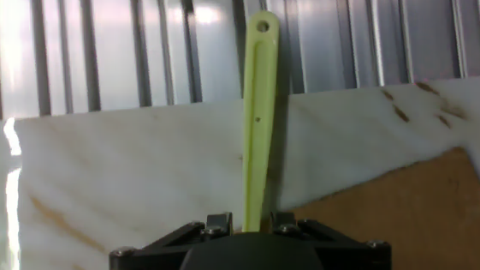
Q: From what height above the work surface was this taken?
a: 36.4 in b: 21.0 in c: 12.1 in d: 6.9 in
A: c
